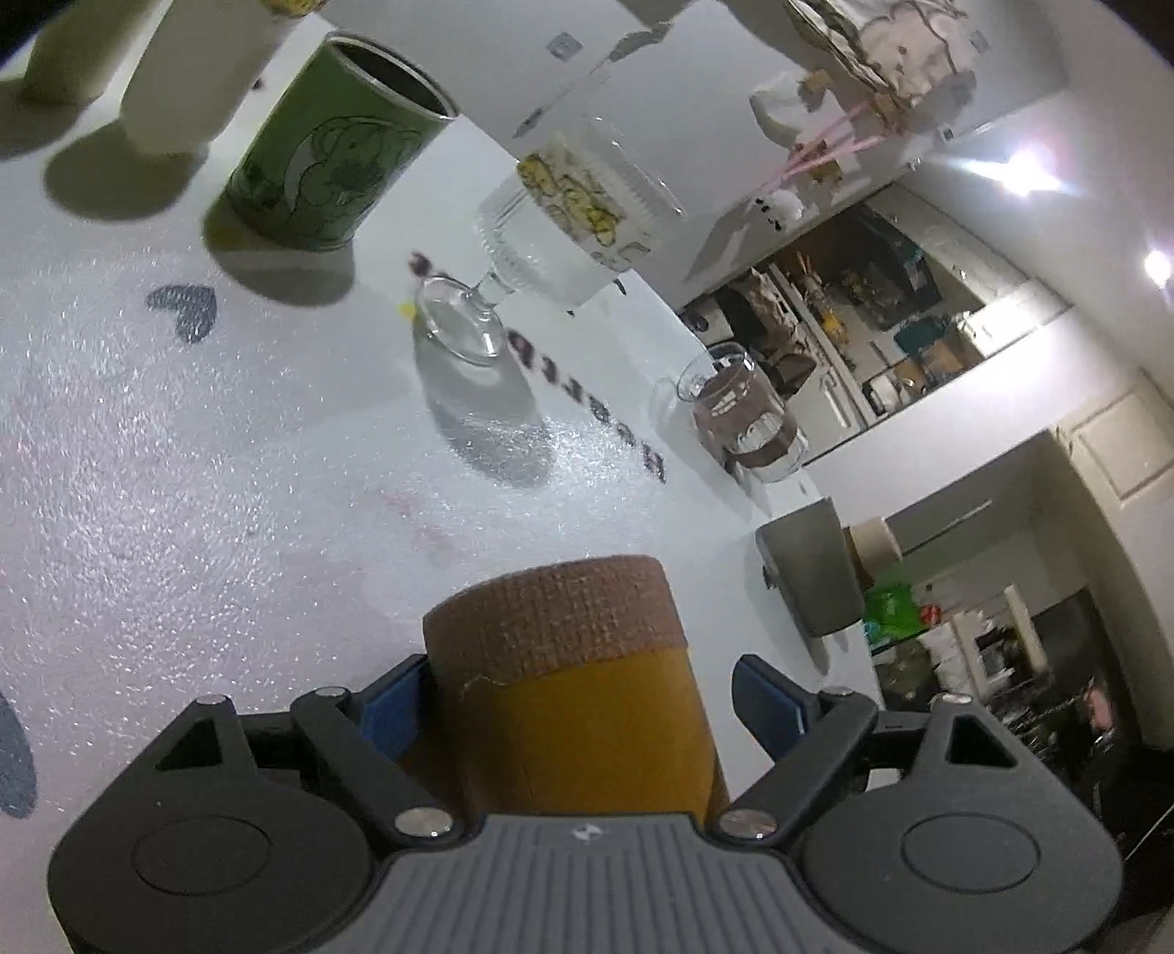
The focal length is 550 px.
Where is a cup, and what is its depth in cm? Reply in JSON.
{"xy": [739, 412], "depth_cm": 45.0}
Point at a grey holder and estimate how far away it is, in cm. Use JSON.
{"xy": [805, 548], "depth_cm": 44.7}
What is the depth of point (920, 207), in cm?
225.3
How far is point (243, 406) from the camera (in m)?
0.142
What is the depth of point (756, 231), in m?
1.054
